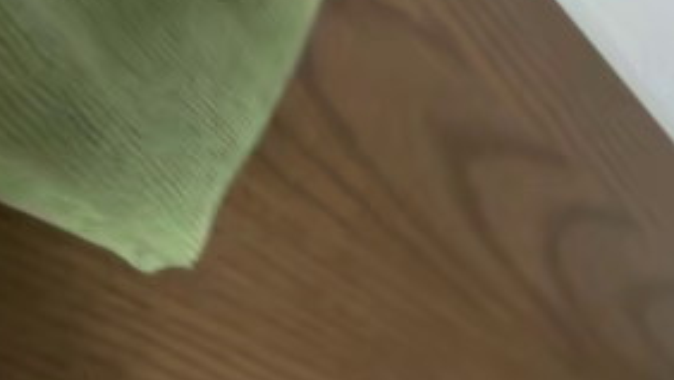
What's the depth to the surface at (x=565, y=276) in cm? Format: JSON
Answer:
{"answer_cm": 43}
What's the depth to the surface at (x=302, y=287) in cm? Format: JSON
Answer:
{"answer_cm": 29}
Is the surface at (x=464, y=223) nearer the camera than the surface at (x=158, y=276), or is it the reverse? Format: JSON
Answer:
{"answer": "surface at (x=158, y=276)"}
The surface at (x=400, y=32) and the surface at (x=500, y=335): how much farther off is the second one in cm? Format: JSON
Answer:
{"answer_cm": 6}
